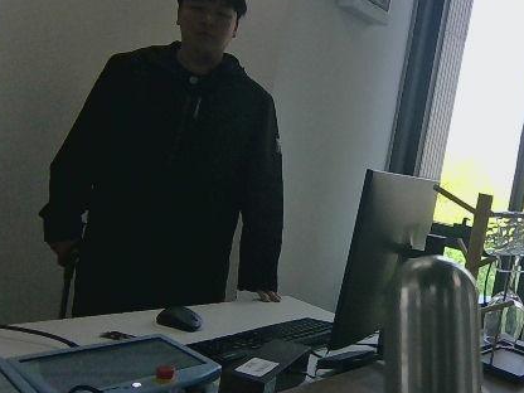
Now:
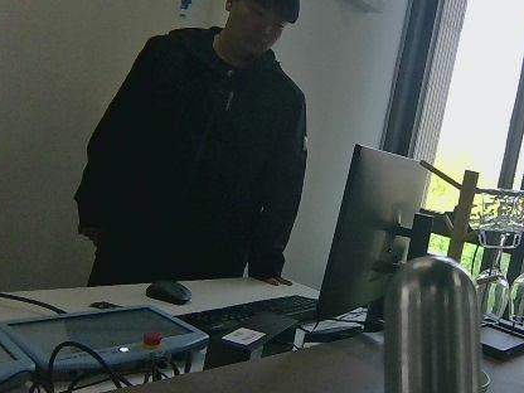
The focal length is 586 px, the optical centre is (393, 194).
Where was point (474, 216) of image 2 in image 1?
[488, 239]
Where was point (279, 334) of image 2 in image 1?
[292, 363]
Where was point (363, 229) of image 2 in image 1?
[375, 253]
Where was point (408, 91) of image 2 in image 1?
[414, 103]
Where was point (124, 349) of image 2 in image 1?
[136, 384]
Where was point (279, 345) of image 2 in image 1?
[291, 375]
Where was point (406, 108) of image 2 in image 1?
[412, 120]
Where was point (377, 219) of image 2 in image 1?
[388, 242]
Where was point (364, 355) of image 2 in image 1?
[379, 386]
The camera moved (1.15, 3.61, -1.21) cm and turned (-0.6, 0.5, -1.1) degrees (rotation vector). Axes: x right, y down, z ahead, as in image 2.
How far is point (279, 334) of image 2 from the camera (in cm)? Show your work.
Same point in image 1: (292, 363)
Lens distortion: small
Without the rotation = (292, 363) rotated by (0.6, -0.5, 1.1) degrees = (284, 355)
Disparity in y = 355 − 334 = 21 px
Pixels from centre = 355 − 194 = 161 px
Depth = (focal length × move down − pixels from centre × move ahead) ÷ disparity = (586 × 3.61 − 161 × (-1.21)) ÷ 21 = (2115.46 − (-194.81)) ÷ 21 = 2310.27 ÷ 21 = 110.0 cm
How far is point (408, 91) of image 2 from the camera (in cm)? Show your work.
Same point in image 1: (414, 103)
Lens distortion: small
Without the rotation = (414, 103) rotated by (0.6, -0.5, 1.1) degrees = (411, 97)
Disparity in y = 97 − 91 = 6 px, too small to triangulate
Estimated depth ≈ 319.9 cm
